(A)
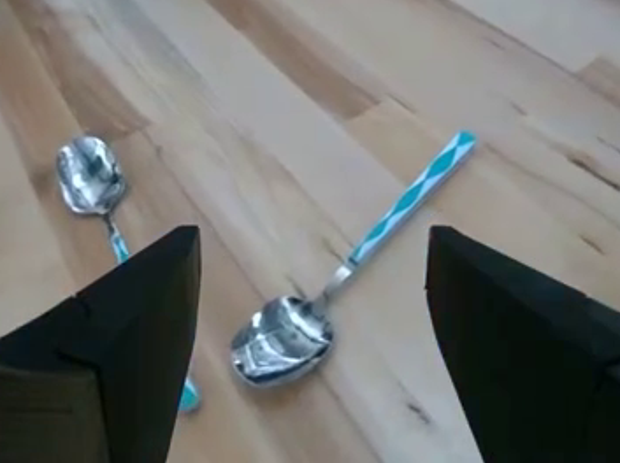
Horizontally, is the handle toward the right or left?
right
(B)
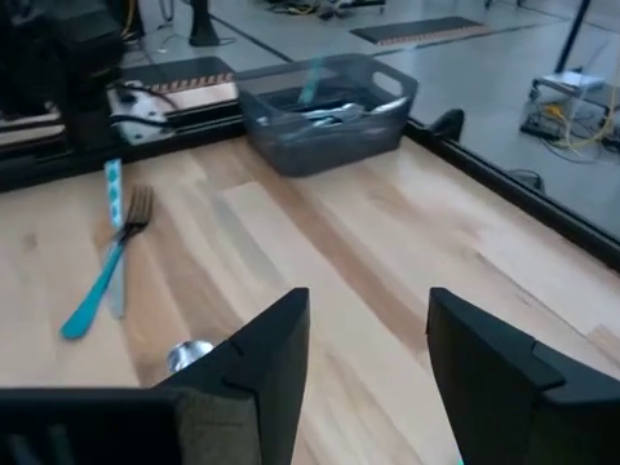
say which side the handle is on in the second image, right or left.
left
